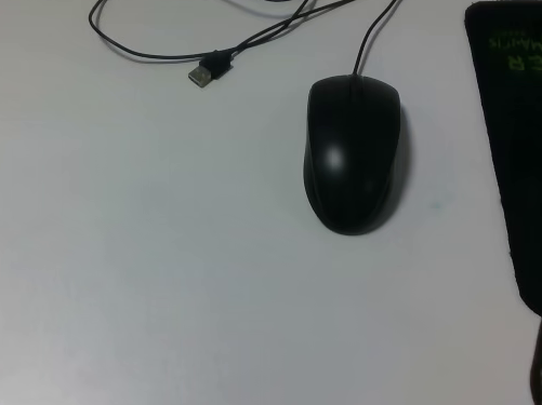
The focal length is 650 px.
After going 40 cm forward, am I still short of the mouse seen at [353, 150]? no
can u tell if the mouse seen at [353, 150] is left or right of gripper right
